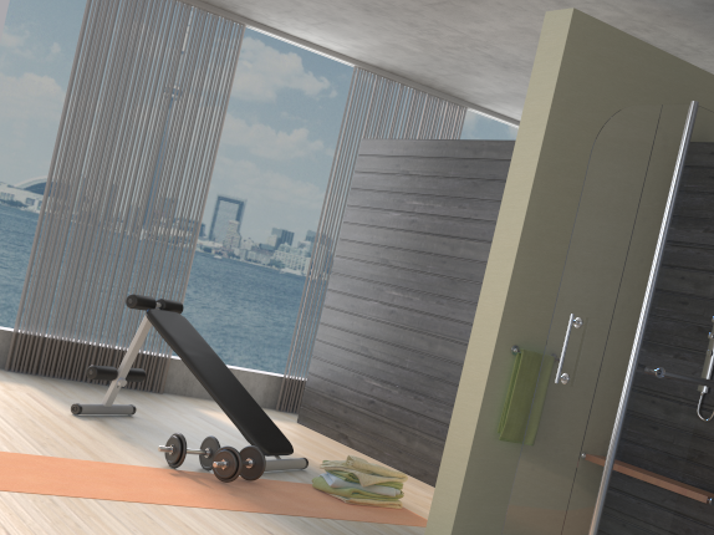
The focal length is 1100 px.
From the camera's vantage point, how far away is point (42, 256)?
763 cm

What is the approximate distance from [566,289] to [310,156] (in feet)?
109

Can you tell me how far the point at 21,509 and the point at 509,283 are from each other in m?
2.24

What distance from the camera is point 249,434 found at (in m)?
5.93

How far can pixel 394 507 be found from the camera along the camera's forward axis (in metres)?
5.61

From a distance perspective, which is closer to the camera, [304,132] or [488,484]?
[488,484]

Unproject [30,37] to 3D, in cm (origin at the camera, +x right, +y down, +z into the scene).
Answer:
(-1049, -738, 3746)

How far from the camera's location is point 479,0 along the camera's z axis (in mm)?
6170

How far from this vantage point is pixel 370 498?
18.1 feet

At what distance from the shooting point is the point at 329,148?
3747cm

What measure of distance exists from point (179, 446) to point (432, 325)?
2074 millimetres

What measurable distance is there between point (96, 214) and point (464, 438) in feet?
12.3

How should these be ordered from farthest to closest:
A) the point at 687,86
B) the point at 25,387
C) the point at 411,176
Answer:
the point at 411,176 → the point at 25,387 → the point at 687,86

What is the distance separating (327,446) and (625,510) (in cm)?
329

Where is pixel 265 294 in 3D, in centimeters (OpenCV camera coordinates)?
(-303, 91, 3737)

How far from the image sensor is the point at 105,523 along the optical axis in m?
4.16

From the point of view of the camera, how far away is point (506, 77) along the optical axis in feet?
25.9

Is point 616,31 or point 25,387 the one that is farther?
point 25,387

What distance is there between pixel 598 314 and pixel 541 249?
0.65 m

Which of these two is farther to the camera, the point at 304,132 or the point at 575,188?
the point at 304,132

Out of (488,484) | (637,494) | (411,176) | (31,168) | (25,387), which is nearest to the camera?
(637,494)

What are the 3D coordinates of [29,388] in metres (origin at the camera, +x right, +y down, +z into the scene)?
(-2.02, 0.76, 7.02)

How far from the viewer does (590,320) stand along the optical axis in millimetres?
4495
